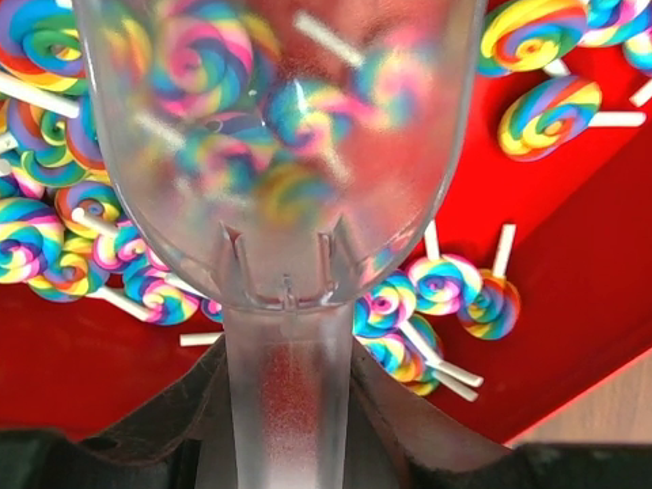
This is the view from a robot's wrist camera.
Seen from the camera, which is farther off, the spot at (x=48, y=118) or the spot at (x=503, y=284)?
The spot at (x=503, y=284)
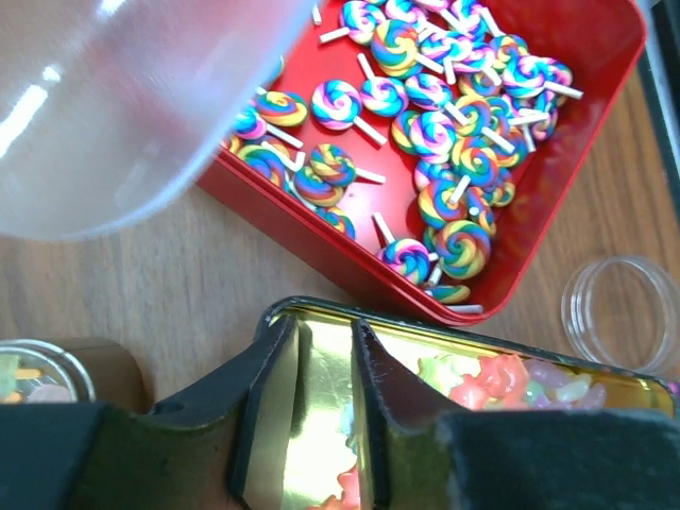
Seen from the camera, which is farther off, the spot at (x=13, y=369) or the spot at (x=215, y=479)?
The spot at (x=13, y=369)
